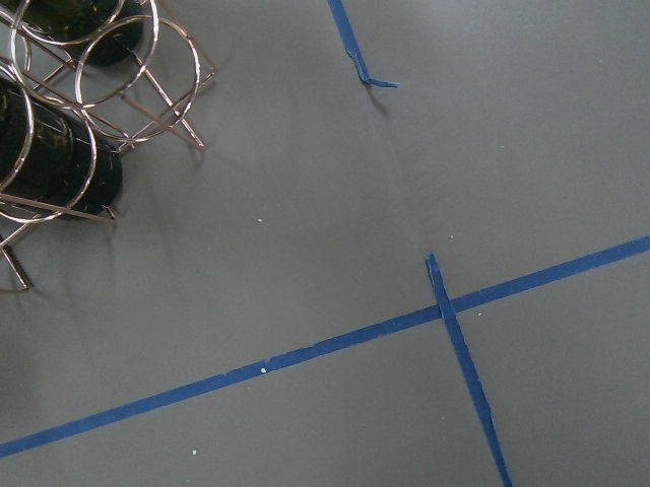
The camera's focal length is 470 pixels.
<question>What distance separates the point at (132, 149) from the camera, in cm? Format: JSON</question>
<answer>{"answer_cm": 36}</answer>
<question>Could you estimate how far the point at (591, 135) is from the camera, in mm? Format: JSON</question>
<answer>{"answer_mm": 323}</answer>
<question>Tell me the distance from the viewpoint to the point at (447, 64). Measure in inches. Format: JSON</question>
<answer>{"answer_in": 13}</answer>
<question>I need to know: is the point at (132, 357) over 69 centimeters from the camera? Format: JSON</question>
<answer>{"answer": false}</answer>
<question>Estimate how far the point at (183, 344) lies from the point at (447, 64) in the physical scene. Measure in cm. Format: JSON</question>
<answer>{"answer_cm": 28}</answer>
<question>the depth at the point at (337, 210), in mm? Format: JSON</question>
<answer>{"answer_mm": 337}</answer>
